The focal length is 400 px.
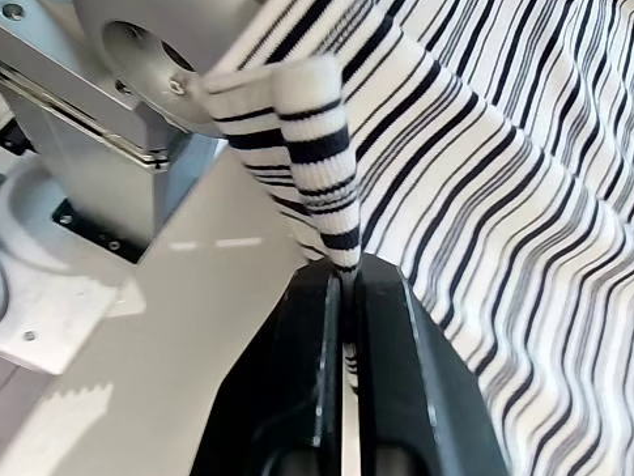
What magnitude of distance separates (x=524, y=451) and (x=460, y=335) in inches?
1.98

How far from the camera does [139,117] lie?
221 mm

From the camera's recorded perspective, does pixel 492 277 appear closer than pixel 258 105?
No

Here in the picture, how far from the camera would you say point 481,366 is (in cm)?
13.0

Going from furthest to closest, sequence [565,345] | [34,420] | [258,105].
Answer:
1. [565,345]
2. [34,420]
3. [258,105]

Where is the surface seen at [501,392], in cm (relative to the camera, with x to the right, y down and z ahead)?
(6.5, 5.5, 13.4)

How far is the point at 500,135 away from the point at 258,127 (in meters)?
0.100

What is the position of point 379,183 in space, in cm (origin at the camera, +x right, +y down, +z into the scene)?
(2.1, -1.8, 13.3)

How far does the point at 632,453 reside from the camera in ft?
0.479

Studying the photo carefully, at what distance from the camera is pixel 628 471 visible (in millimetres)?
144

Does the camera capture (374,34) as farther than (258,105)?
Yes

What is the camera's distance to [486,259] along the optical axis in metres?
0.142

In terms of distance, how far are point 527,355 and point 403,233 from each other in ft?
0.218

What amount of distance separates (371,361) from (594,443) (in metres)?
0.137

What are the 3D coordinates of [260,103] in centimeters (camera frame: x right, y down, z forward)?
(-0.9, -2.3, 6.9)

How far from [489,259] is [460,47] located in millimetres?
88

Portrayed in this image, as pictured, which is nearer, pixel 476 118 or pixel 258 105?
pixel 258 105

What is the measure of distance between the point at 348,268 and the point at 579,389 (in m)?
0.123

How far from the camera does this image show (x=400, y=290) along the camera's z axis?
7.2 cm

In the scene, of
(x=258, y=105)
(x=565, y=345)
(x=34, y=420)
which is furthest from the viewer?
(x=565, y=345)

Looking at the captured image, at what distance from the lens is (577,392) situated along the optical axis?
143 millimetres

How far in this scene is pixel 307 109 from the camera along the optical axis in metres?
0.063

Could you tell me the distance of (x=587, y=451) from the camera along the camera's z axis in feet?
0.456
